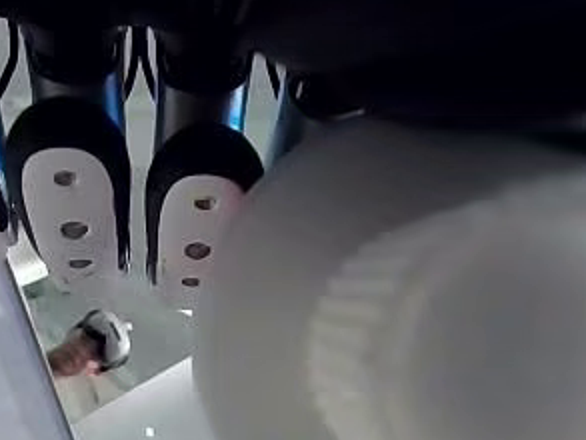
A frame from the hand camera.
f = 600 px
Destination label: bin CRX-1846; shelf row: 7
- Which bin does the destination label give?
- Bin CRX-1846
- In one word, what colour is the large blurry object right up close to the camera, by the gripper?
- Grey
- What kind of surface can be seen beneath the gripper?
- There is a pale, smooth surface with white and greyish-green areas.
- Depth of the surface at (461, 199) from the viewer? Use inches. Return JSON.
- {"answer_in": 2.6}
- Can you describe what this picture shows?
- Two black-and-white robot fingers with holes in them hang over a pale surface, with a large blurry grey round object with a ridged part close to the camera on the right and a small white, black and brownish item lower on the left.
